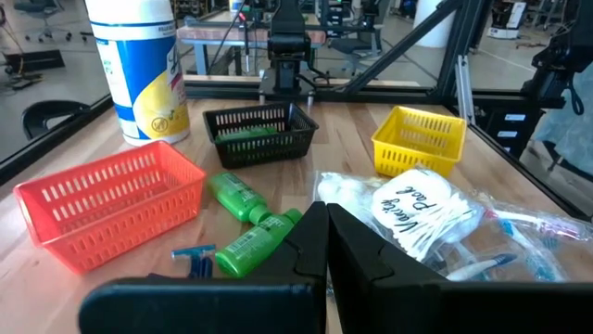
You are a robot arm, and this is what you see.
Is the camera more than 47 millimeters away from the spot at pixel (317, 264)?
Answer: yes
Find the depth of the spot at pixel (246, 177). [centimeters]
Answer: Depth: 42.6 centimeters.
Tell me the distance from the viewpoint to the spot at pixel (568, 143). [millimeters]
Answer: The camera is 2186 millimeters from the spot at pixel (568, 143).
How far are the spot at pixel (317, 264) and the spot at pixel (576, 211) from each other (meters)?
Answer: Just about 0.472 meters.
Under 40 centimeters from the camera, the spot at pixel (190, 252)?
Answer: yes
